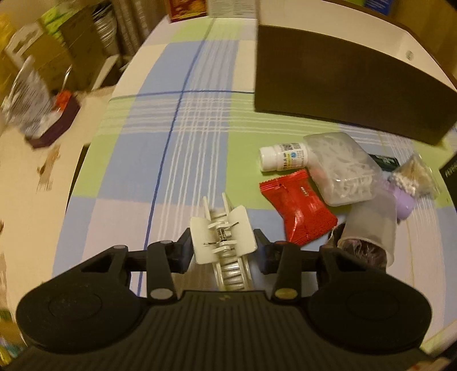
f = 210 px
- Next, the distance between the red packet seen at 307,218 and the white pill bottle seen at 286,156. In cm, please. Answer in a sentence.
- The red packet seen at 307,218 and the white pill bottle seen at 286,156 are 6cm apart.
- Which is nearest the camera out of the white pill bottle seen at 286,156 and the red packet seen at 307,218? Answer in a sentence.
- Of the white pill bottle seen at 286,156 and the red packet seen at 307,218, the camera is closer to the red packet.
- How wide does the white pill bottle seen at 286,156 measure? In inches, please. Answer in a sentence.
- From the image, the width of the white pill bottle seen at 286,156 is estimated at 1in.
